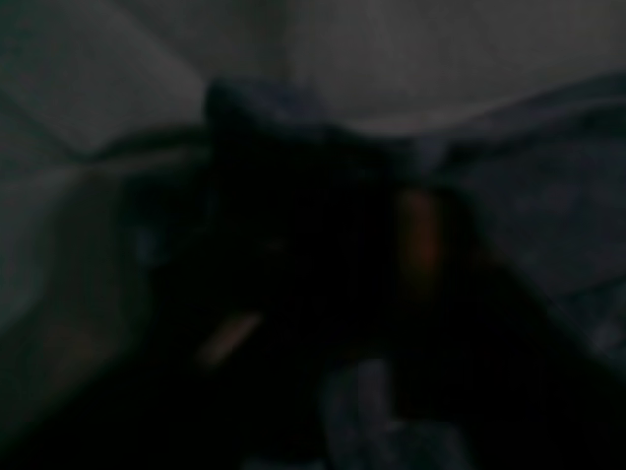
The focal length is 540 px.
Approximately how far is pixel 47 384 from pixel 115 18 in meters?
0.087

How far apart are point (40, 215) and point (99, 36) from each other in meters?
0.042

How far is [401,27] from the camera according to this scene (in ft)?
0.443

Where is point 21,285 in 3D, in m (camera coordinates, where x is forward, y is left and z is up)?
(0.132, 0.068, -0.012)

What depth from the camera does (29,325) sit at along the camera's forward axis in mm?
133

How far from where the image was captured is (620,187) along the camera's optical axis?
141 millimetres

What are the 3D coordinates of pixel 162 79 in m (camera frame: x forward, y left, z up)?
(0.131, 0.034, 0.035)

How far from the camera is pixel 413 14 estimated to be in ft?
0.443

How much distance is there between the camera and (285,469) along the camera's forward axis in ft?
0.429

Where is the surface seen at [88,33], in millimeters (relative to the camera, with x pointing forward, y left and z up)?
(128, 49, 44)

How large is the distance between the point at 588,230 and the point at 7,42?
0.483 ft

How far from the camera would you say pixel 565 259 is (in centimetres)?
14.0

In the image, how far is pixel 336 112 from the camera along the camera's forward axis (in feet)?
0.439

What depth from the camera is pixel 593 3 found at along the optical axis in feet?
0.463

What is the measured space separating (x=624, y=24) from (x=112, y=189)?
0.462 feet

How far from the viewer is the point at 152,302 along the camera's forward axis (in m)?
0.136

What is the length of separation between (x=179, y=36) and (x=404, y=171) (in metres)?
0.060
